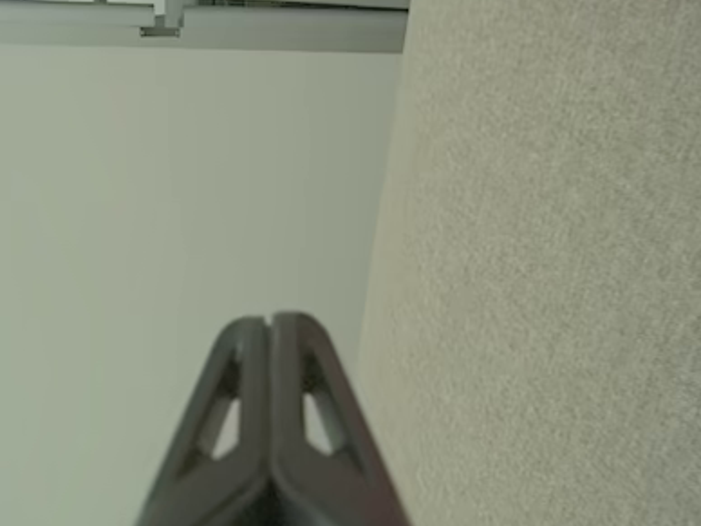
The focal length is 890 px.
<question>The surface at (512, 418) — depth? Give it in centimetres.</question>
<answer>31.5 cm</answer>
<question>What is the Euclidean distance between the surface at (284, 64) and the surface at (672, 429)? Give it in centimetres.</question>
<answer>64.9 cm</answer>
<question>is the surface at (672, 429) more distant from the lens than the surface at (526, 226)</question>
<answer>nope</answer>
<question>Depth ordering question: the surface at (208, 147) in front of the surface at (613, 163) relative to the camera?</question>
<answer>nope</answer>
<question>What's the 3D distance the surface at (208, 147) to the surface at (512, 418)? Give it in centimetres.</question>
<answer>58.9 cm</answer>
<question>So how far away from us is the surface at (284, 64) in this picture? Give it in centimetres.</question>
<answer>82.5 cm</answer>
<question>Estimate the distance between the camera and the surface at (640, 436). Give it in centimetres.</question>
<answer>24.6 cm</answer>
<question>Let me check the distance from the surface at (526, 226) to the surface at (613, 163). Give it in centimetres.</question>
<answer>5.3 cm</answer>
